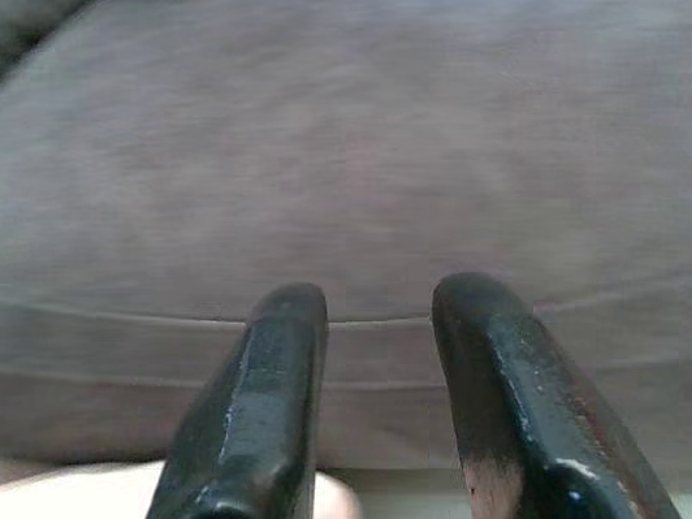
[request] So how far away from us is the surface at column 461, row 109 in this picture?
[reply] Maybe 9.7 inches.
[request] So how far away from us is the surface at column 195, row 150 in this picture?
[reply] Maybe 10.0 inches.
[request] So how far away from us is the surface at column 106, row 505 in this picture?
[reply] Maybe 10.4 inches.
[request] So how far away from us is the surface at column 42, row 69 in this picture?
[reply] Maybe 12.3 inches.
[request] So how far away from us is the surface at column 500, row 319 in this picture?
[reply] Maybe 2.9 inches.
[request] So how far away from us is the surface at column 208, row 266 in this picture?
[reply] Maybe 9.5 inches.
